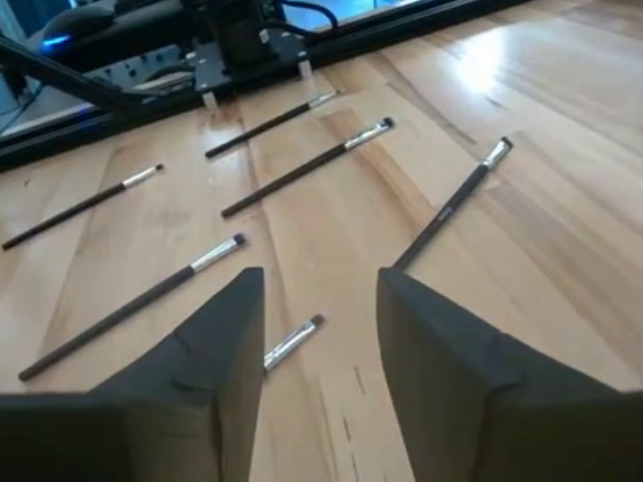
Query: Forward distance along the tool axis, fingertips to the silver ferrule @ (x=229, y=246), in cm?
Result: That'd be 18.0 centimetres.
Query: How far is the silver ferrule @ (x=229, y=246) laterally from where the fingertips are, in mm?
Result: Probably 39 millimetres left.
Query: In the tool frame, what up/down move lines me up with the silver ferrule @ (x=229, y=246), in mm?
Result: The gripper should go 76 millimetres down.
